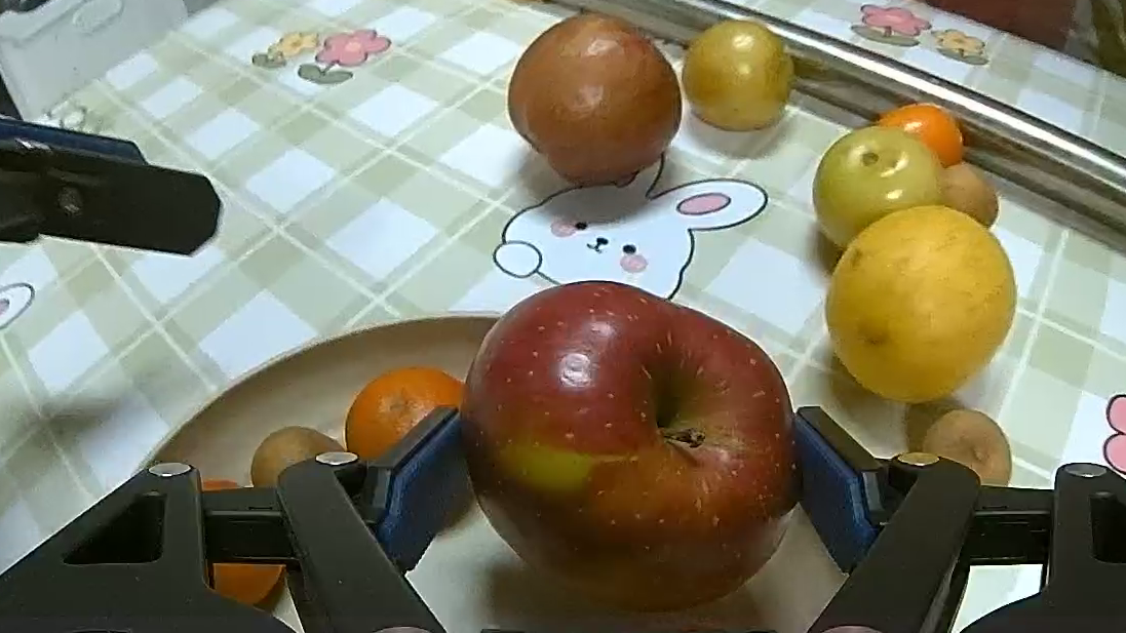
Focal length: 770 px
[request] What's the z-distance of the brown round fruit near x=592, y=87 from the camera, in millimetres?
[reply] 269 mm from the camera.
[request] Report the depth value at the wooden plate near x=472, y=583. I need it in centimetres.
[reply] Looks like 18 cm.
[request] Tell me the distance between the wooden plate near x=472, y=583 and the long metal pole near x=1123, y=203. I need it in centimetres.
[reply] Best guess: 27 cm.
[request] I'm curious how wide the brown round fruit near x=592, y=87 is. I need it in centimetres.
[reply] About 6 cm.
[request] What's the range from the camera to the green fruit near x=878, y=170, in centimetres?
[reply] That's 24 cm.
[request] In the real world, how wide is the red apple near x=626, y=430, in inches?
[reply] 2 in
